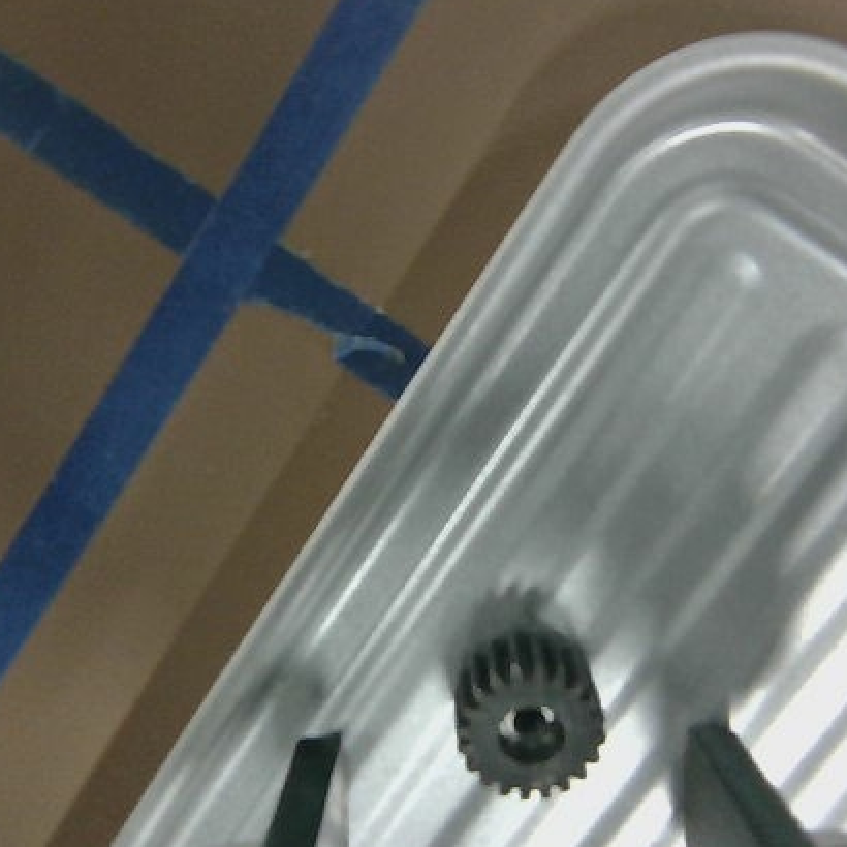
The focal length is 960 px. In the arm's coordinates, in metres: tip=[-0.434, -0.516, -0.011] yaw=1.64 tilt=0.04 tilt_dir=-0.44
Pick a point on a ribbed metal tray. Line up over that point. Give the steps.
Ribbed metal tray: pixel (757, 401)
Spot straight below the gripper: (512, 783)
Gap right in the picture: about 0.035 m
Gap up in the picture: about 0.064 m
Picture right, in the arm's axes = (cos(yaw), sin(yaw)) = (cos(1.64), sin(1.64)) = (-0.069, 0.998)
Picture up, in the arm's axes = (-sin(yaw), cos(yaw)) = (-0.998, -0.069)
Move = gap right * picture right + gap up * picture up = 0.035 * (-0.069, 0.998) + 0.064 * (-0.998, -0.069) = (-0.066, 0.031) m
Target = tip + move = (-0.434, -0.516) + (-0.066, 0.031) = (-0.500, -0.485) m
Length of the move = sqrt((-0.066)^2 + 0.031^2) = 0.073 m
Lined up before the move (within 0.02 m)? 0.073 >= 0.02, so no
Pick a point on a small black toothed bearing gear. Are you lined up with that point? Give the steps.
Small black toothed bearing gear: pixel (527, 697)
Spot straight below the gripper: (512, 783)
Gap right in the picture: about 0.002 m
Gap up in the picture: about 0.022 m
Picture right, in the arm's axes = (cos(yaw), sin(yaw)) = (cos(1.64), sin(1.64)) = (-0.069, 0.998)
Picture up, in the arm's axes = (-sin(yaw), cos(yaw)) = (-0.998, -0.069)
Move = gap right * picture right + gap up * picture up = 0.002 * (-0.069, 0.998) + 0.022 * (-0.998, -0.069) = (-0.022, 0.000) m
Target = tip + move = (-0.434, -0.516) + (-0.022, 0.000) = (-0.456, -0.516) m
Length of the move = sqrt((-0.022)^2 + 0.000^2) = 0.022 m
Lined up (within 0.02 m)? 0.022 >= 0.02, so no
